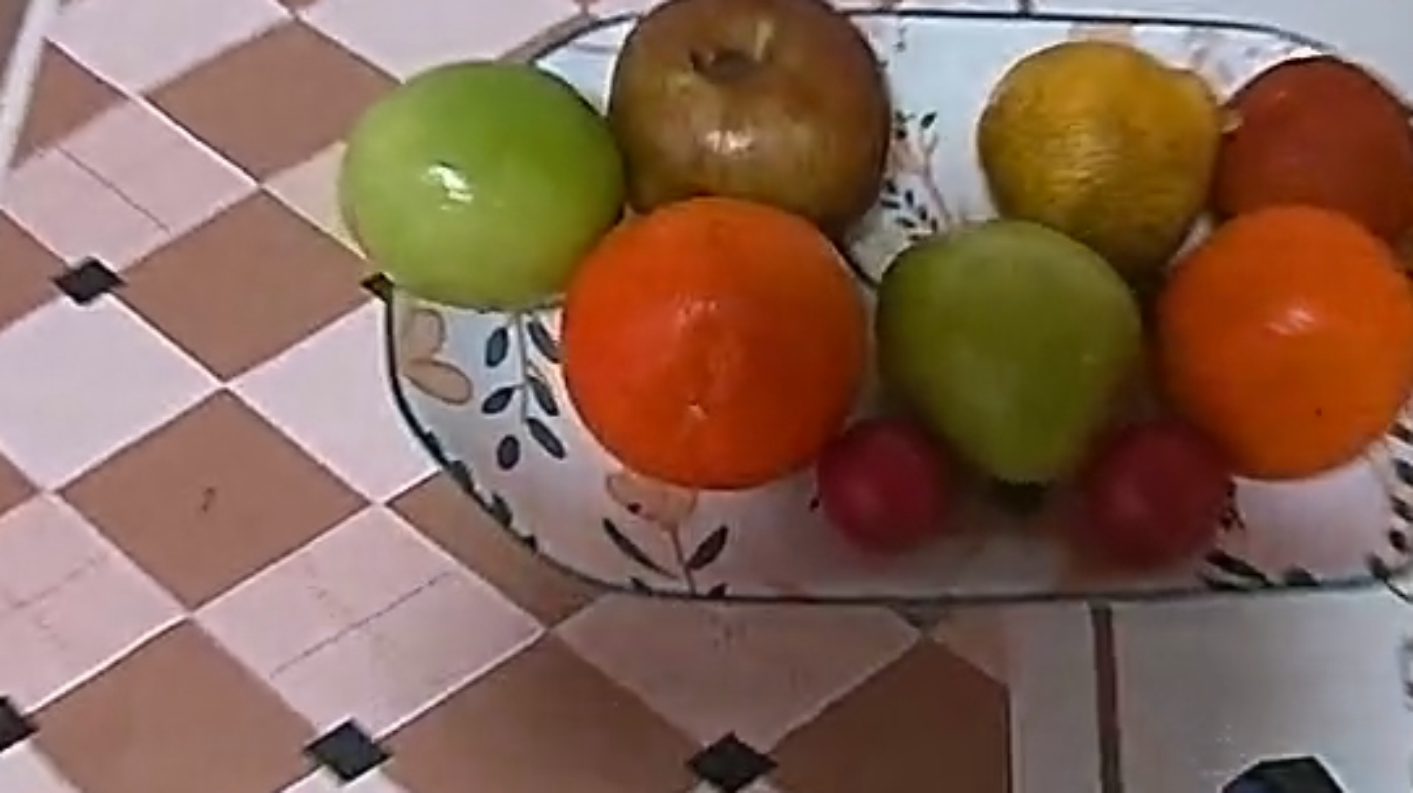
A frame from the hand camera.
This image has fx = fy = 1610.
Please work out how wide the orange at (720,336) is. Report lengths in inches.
2.5 in.
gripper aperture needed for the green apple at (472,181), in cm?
6.0 cm.
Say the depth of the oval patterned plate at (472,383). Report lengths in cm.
36.7 cm.
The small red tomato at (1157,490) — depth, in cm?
31.9 cm.
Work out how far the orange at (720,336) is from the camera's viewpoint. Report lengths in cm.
31.7 cm.
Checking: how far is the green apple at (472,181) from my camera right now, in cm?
33.5 cm.
